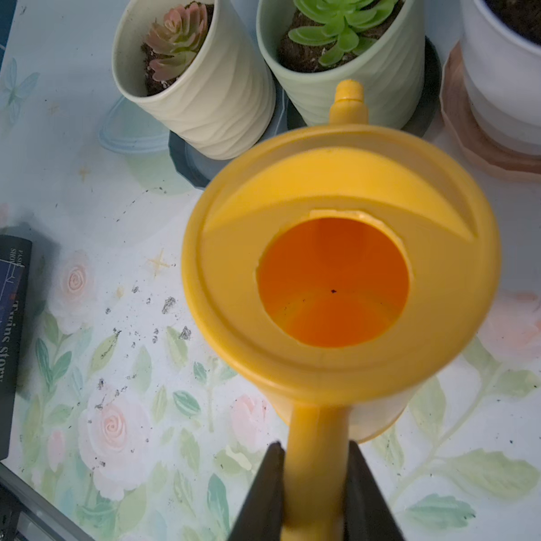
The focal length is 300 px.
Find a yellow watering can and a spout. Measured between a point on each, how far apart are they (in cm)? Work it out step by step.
Yellow watering can: at (326, 217), depth ≈ 9.5 cm
Spout: at (350, 111), depth ≈ 11.4 cm
Gap across the image ≈ 4.2 cm
Depth gap = 11.4 - 9.5 = 1.9 cm
Straight-line distance = √(gap across the image² + depth gap²) = √(4.2² + 1.9²) = 4.6 cm
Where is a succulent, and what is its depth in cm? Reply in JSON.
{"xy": [344, 19], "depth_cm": 19.0}
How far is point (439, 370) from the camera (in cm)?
6.9
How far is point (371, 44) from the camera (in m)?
0.188
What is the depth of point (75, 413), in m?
0.361
